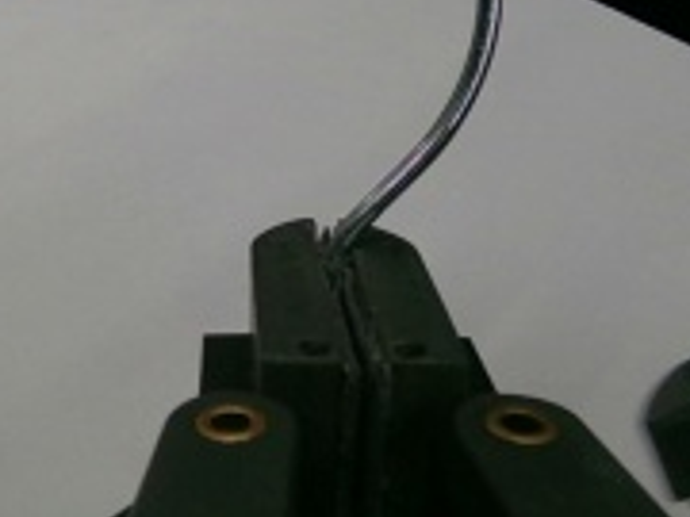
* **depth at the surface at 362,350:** 3.3 in
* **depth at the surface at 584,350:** 10.5 in
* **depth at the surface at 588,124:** 13.7 in
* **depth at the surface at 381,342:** 3.3 in
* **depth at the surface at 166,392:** 9.0 in
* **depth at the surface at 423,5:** 15.3 in
